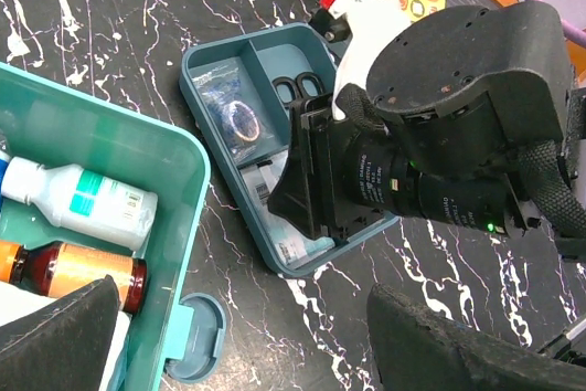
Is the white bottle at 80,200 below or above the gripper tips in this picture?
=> above
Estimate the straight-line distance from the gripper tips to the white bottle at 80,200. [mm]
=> 180
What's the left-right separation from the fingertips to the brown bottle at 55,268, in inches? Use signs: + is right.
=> -4.6
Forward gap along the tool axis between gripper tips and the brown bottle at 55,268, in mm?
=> 76
